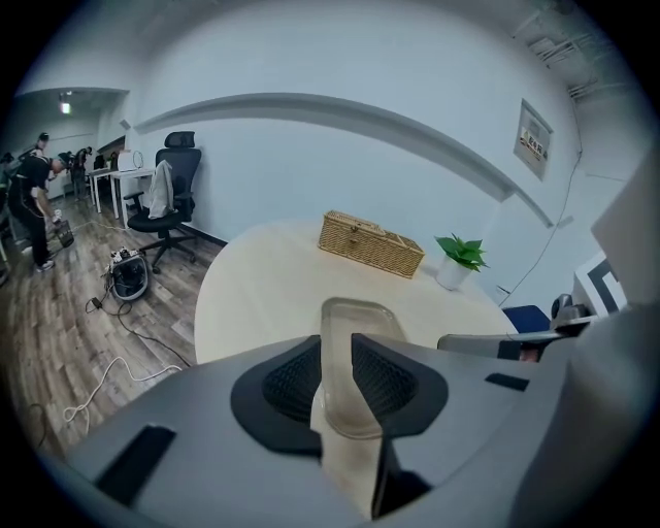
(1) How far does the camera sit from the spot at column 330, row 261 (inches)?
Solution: 15.5 inches
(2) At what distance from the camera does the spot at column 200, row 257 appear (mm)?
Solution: 1279 millimeters
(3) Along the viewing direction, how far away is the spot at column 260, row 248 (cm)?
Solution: 35.6 centimeters
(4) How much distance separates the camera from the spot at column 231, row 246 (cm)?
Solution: 32.4 centimeters
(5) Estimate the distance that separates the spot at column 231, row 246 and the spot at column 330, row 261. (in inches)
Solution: 9.5 inches
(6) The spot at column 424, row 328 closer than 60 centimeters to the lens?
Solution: Yes
